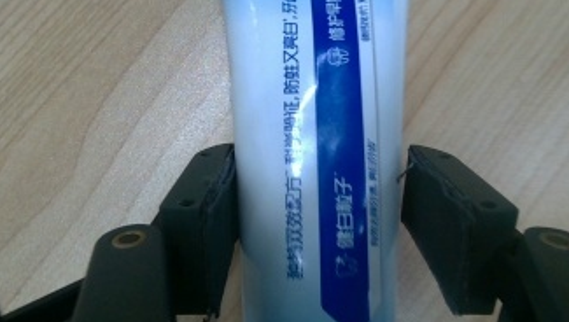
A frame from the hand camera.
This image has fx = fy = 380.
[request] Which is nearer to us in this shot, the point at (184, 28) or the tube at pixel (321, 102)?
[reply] The tube at pixel (321, 102)
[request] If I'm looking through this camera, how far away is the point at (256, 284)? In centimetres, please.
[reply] 8.5 centimetres
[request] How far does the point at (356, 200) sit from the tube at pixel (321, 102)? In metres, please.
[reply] 0.022 metres
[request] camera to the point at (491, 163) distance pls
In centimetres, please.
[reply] 11.6 centimetres
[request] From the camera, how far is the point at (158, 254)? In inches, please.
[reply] 2.6 inches
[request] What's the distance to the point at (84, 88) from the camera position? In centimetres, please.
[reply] 11.2 centimetres
